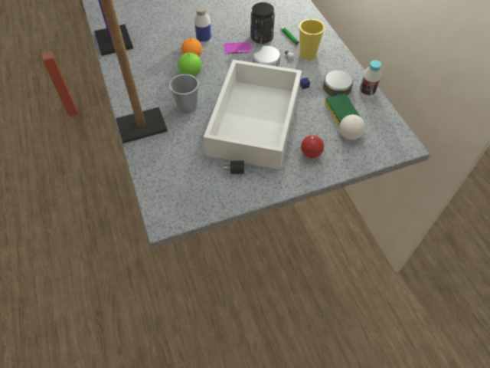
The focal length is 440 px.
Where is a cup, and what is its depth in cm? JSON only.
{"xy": [184, 87], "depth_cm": 124.9}
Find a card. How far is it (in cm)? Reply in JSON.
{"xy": [237, 47], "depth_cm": 141.8}
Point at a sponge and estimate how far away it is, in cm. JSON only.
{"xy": [340, 107], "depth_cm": 123.6}
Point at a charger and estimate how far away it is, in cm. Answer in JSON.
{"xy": [236, 166], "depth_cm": 111.6}
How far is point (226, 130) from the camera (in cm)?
121.5
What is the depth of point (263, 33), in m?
1.390
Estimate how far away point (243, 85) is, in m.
1.316
